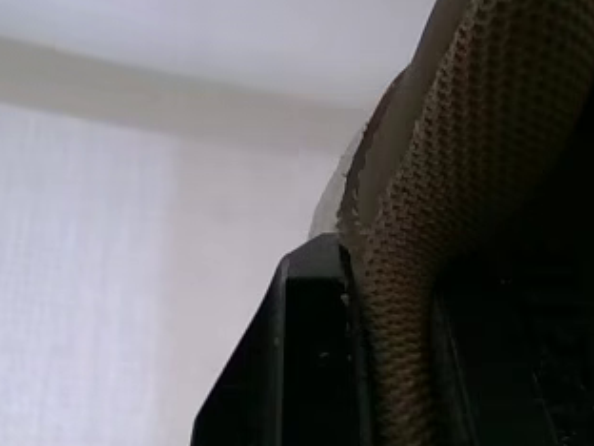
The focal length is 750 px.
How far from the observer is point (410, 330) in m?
0.071

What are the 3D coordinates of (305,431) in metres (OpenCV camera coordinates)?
(0.001, 0.017, 0.062)

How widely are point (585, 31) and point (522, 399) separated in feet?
0.106

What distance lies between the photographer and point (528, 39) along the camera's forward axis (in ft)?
0.213

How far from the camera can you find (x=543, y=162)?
7.1 centimetres

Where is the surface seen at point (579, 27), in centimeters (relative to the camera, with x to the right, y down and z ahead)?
(2.5, -1.7, 6.5)

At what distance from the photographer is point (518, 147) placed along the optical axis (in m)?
0.069

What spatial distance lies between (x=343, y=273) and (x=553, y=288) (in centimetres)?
2.2

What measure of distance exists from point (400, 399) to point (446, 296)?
0.011 m

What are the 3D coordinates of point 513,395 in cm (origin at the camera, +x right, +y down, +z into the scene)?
(1.8, 1.5, 6.4)

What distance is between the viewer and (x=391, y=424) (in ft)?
0.220

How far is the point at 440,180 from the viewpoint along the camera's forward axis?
7.1 centimetres

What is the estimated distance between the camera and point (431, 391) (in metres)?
0.069

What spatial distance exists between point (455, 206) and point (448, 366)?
15 millimetres

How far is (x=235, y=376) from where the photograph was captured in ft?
0.229

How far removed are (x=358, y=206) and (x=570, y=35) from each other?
26 millimetres

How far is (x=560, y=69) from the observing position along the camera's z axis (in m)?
0.066
